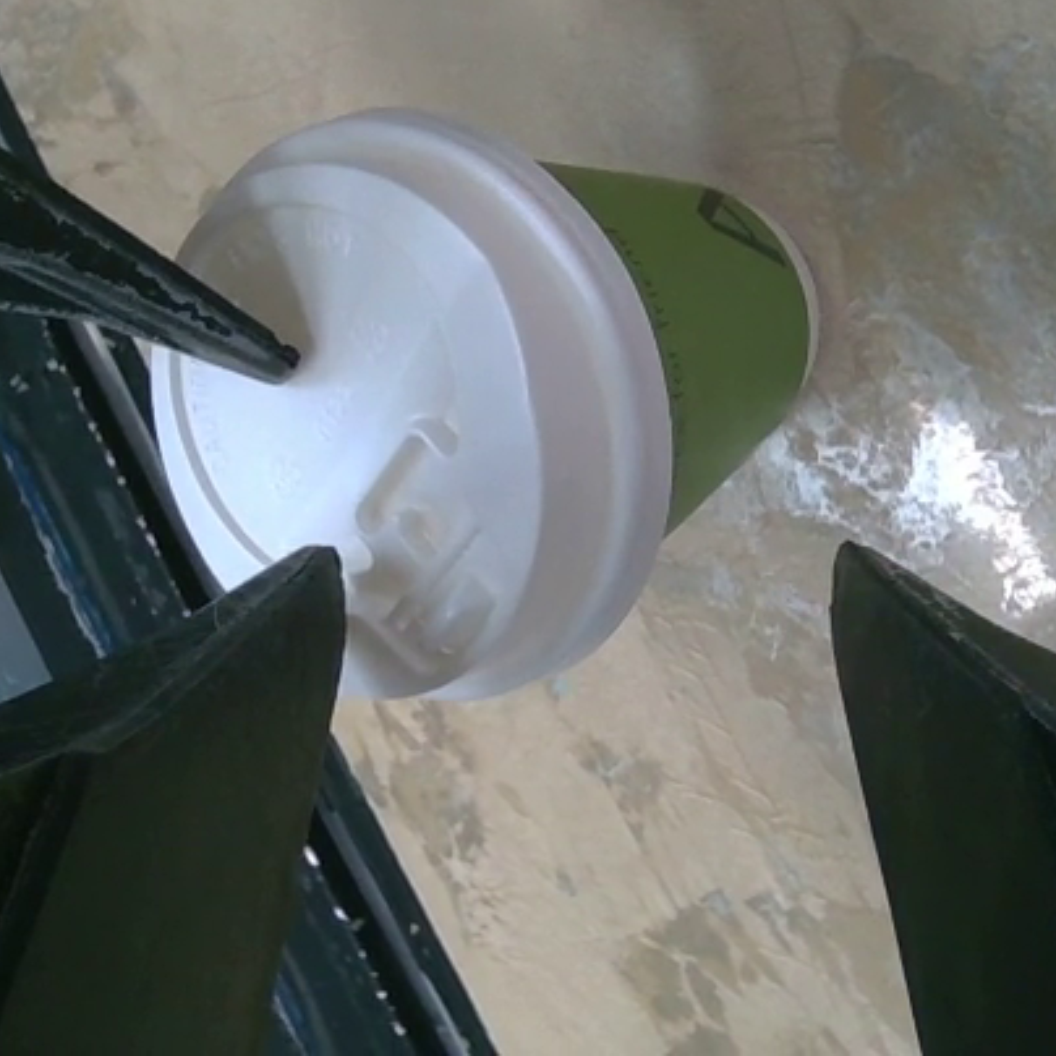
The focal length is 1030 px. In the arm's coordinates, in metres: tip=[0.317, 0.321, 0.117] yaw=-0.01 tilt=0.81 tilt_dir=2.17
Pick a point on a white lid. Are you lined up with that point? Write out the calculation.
White lid: pixel (463, 435)
Going straight down, the gripper lands at: (588, 568)
Gap right in the image ≈ -0.009 m
Gap up in the image ≈ 0.022 m
Image right, in the arm's axes = (cos(yaw), sin(yaw)) = (cos(-0.01), sin(-0.01)) = (1.000, -0.010)
Image up, in the arm's axes = (-sin(yaw), cos(yaw)) = (0.010, 1.000)
Move = gap right * image right + gap up * image up = -0.009 * (1.000, -0.010) + 0.022 * (0.010, 1.000) = (-0.009, 0.022) m
Goal = tip + move = (0.317, 0.321) + (-0.009, 0.022) = (0.308, 0.343) m
Distance to move = sqrt((-0.009)^2 + 0.022^2) = 0.024 m
Lined up (within 0.02 m)? 0.024 >= 0.02, so no
